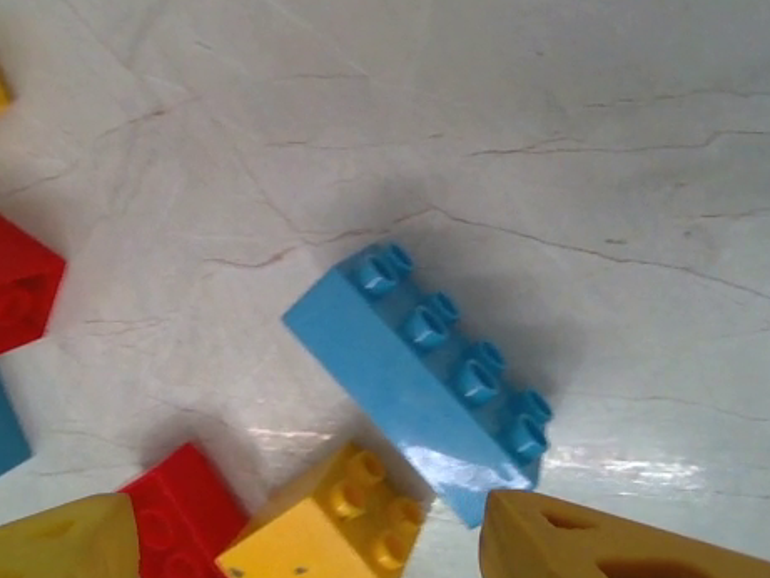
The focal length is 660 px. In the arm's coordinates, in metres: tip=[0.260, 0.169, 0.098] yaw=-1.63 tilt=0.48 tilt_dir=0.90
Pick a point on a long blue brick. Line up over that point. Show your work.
Long blue brick: pixel (421, 381)
Spot straight below the gripper: (407, 396)
Gap right in the image ~ 0.003 m
Gap up in the image ~ 0.003 m
Image right, in the arm's axes = (cos(yaw), sin(yaw)) = (cos(-1.63), sin(-1.63)) = (-0.059, -0.998)
Image up, in the arm's axes = (-sin(yaw), cos(yaw)) = (0.998, -0.059)
Move = gap right * image right + gap up * image up = 0.003 * (-0.059, -0.998) + 0.003 * (0.998, -0.059) = (0.003, -0.003) m
Target = tip + move = (0.260, 0.169) + (0.003, -0.003) = (0.263, 0.166) m
Distance to move = sqrt(0.003**2 + (-0.003)**2) = 0.004 m
Already lined up (within 0.02 m)? 0.004 < 0.02, so yes
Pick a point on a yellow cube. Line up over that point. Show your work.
Yellow cube: pixel (321, 545)
Spot straight below the gripper: (407, 396)
Gap right in the image ~ -0.022 m
Gap up in the image ~ -0.042 m
Image right, in the arm's axes = (cos(yaw), sin(yaw)) = (cos(-1.63), sin(-1.63)) = (-0.059, -0.998)
Image up, in the arm's axes = (-sin(yaw), cos(yaw)) = (0.998, -0.059)
Move = gap right * image right + gap up * image up = -0.022 * (-0.059, -0.998) + (-0.042) * (0.998, -0.059) = (-0.041, 0.024) m
Target = tip + move = (0.260, 0.169) + (-0.041, 0.024) = (0.219, 0.193) m
Distance to move = sqrt((-0.041)**2 + 0.024**2) = 0.048 m
Already lined up (within 0.02 m)? 0.048 >= 0.02, so no
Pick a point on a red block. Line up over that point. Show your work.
Red block: pixel (189, 520)
Spot straight below the gripper: (407, 396)
Gap right in the image ~ -0.066 m
Gap up in the image ~ -0.051 m
Image right, in the arm's axes = (cos(yaw), sin(yaw)) = (cos(-1.63), sin(-1.63)) = (-0.059, -0.998)
Image up, in the arm's axes = (-sin(yaw), cos(yaw)) = (0.998, -0.059)
Move = gap right * image right + gap up * image up = -0.066 * (-0.059, -0.998) + (-0.051) * (0.998, -0.059) = (-0.047, 0.069) m
Target = tip + move = (0.260, 0.169) + (-0.047, 0.069) = (0.213, 0.238) m
Distance to move = sqrt((-0.047)**2 + 0.069**2) = 0.083 m
Already lined up (within 0.02 m)? 0.083 >= 0.02, so no
